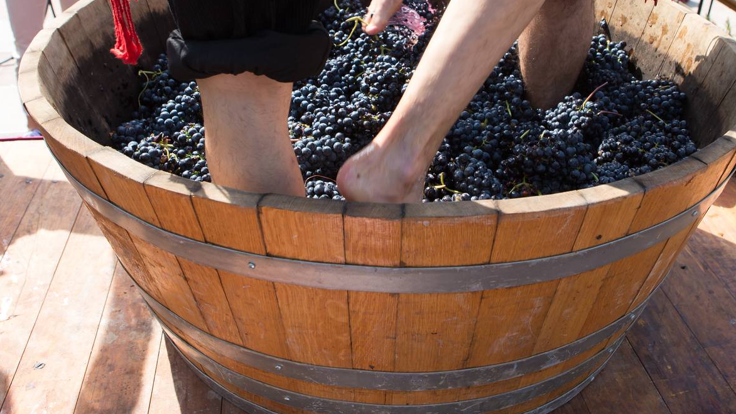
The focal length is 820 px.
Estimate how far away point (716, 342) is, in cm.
156.4
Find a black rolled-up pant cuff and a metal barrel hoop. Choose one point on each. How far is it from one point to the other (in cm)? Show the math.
Black rolled-up pant cuff: pixel (251, 54), depth ≈ 107.2 cm
Metal barrel hoop: pixel (395, 274), depth ≈ 109.1 cm
Difference across the image ≈ 34.4 cm
Depth difference = 109.1 - 107.2 = 1.9 cm
Total distance = sqrt(difference across the image^2 + depth difference^2) = sqrt(34.4^2 + 1.9^2) = 34.5 cm
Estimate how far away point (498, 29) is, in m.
1.090
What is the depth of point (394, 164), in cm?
111.8
